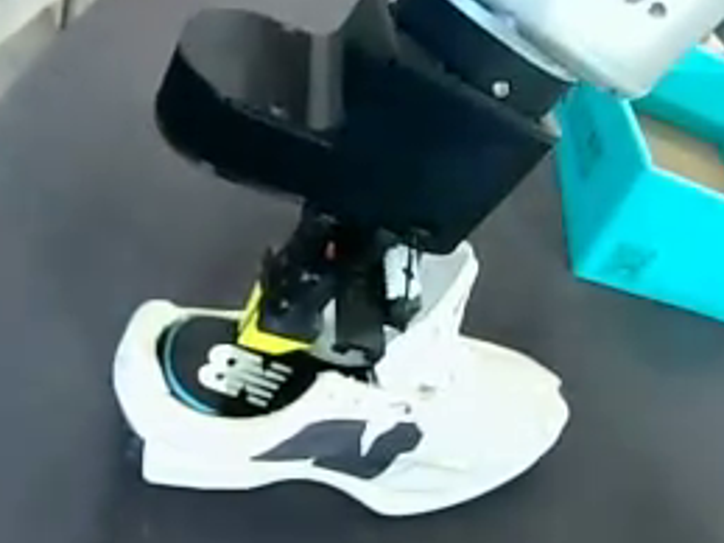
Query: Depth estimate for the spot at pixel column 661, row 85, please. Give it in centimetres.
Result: 71.5 cm.
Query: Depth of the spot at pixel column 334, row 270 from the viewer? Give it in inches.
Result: 8.3 in.
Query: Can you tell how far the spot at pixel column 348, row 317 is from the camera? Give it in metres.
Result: 0.190 m.
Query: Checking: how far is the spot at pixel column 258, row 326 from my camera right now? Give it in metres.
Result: 0.257 m.
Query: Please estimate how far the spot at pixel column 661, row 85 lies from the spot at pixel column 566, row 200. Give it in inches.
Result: 12.1 in.
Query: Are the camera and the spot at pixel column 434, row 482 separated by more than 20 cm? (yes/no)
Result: Yes.
